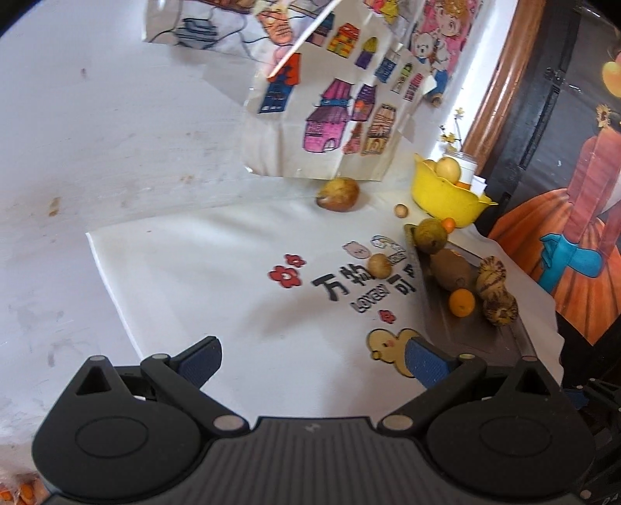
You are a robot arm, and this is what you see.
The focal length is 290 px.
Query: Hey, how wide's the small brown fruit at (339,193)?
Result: 64mm
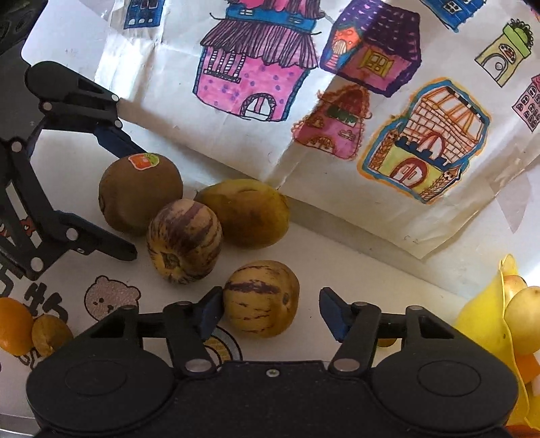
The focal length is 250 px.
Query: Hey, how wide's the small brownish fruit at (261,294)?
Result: 41mm
